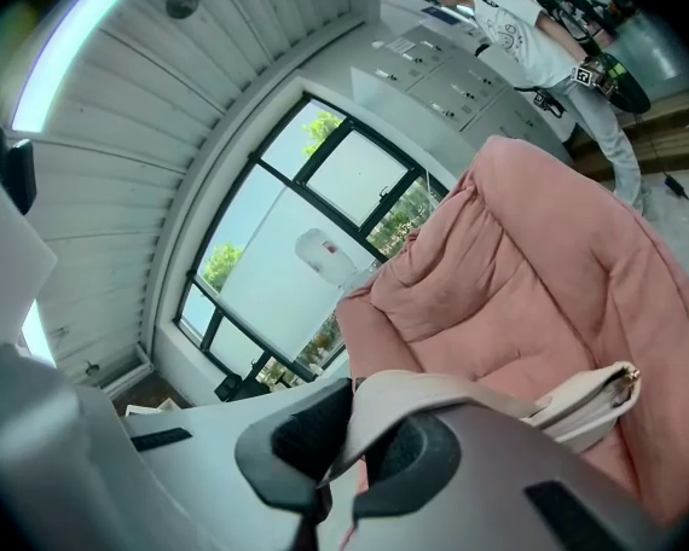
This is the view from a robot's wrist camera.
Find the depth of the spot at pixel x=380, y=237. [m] Depth: 1.827 m.
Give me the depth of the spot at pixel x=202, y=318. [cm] The depth is 227.5 cm.
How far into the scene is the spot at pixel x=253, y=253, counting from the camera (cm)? The spot at pixel x=253, y=253 sits about 200.3 cm away.
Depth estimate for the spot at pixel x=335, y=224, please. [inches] The spot at pixel x=335, y=224 sits about 71.8 in away.
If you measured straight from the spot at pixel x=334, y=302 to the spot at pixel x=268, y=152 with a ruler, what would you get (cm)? It comes to 186.1 cm.
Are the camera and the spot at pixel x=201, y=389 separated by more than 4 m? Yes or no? No.
